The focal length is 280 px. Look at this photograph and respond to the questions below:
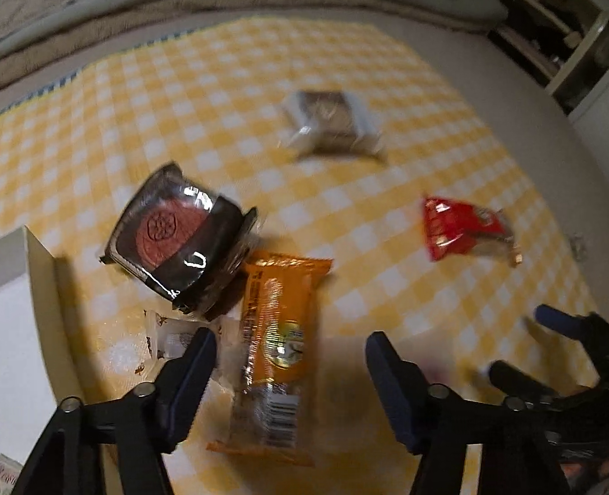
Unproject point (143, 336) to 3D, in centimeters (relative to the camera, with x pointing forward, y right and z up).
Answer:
(13.9, -9.4, -5.2)

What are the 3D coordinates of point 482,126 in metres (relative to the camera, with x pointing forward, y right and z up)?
(0.322, 0.261, 0.178)

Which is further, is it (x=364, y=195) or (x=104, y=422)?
(x=364, y=195)

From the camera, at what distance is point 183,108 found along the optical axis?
0.707ft

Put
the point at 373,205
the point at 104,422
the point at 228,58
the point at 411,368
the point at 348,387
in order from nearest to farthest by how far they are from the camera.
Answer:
the point at 104,422 < the point at 411,368 < the point at 348,387 < the point at 373,205 < the point at 228,58

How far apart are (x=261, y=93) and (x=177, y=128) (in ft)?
0.292

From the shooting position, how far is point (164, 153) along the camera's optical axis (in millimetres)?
193

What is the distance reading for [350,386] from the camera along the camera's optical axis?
0.492ft

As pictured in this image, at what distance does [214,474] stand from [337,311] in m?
0.124

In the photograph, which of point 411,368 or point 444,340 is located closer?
point 411,368

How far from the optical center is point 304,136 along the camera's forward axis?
0.696ft

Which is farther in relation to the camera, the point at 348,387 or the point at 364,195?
the point at 364,195

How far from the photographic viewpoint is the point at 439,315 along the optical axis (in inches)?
7.15

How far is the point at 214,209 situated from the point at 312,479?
162 mm

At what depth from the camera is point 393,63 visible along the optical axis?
1.090 feet

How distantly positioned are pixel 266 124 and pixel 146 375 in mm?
211

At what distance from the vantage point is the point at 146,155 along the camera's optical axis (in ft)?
0.622

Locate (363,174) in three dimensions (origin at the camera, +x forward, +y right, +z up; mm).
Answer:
(222, 49, 60)

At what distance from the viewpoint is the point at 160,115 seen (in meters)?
0.207

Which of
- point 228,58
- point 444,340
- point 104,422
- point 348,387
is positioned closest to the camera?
point 104,422

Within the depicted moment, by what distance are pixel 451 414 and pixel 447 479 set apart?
0.076 ft

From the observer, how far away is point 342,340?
6.36 inches

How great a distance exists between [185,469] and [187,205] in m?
0.148
